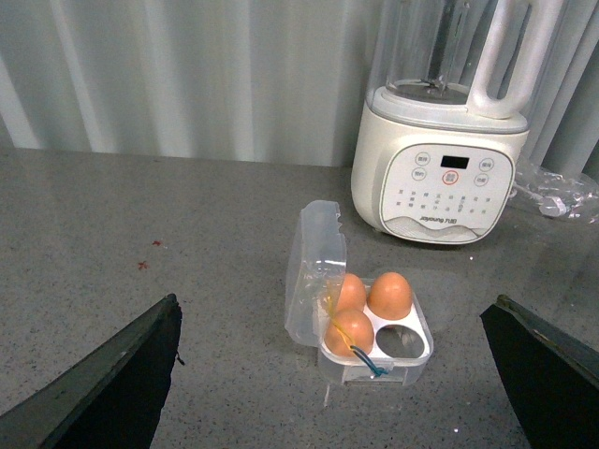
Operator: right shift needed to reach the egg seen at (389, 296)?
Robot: Yes
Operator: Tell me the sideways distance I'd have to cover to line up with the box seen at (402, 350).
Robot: Close to 82 mm right.
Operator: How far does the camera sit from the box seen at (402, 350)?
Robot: The depth is 324 mm.
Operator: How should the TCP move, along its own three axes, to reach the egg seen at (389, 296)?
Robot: It's 75 mm right, 156 mm down and 189 mm forward in the gripper's frame.
